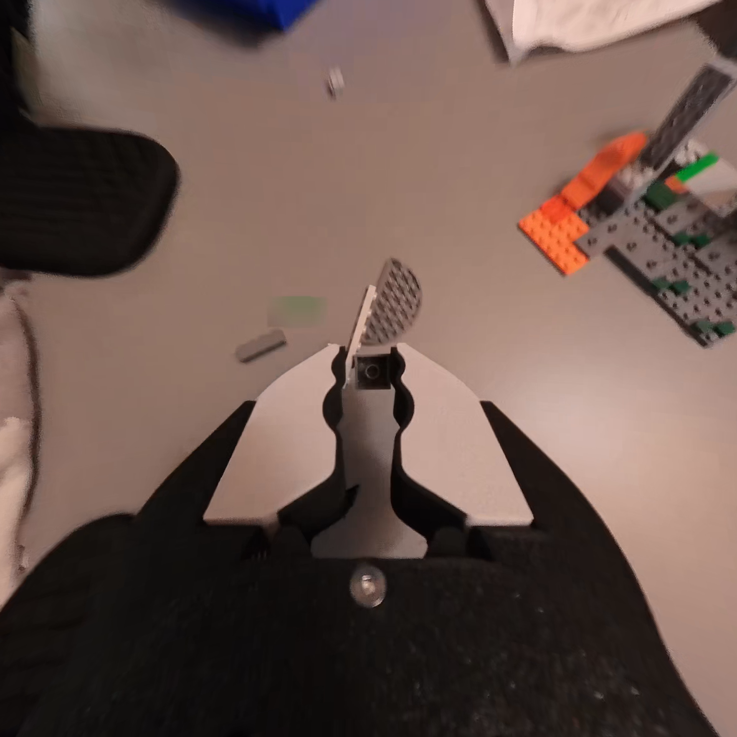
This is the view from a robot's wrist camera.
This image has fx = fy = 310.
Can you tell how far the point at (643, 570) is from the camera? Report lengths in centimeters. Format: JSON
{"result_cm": 16}
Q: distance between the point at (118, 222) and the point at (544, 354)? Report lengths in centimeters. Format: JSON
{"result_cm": 31}
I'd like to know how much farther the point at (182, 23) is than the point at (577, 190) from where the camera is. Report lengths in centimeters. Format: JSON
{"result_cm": 10}
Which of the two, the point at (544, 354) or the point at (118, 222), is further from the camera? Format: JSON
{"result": "point at (118, 222)"}
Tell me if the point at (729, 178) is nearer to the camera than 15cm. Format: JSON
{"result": false}
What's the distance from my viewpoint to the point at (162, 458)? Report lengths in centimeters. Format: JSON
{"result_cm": 20}
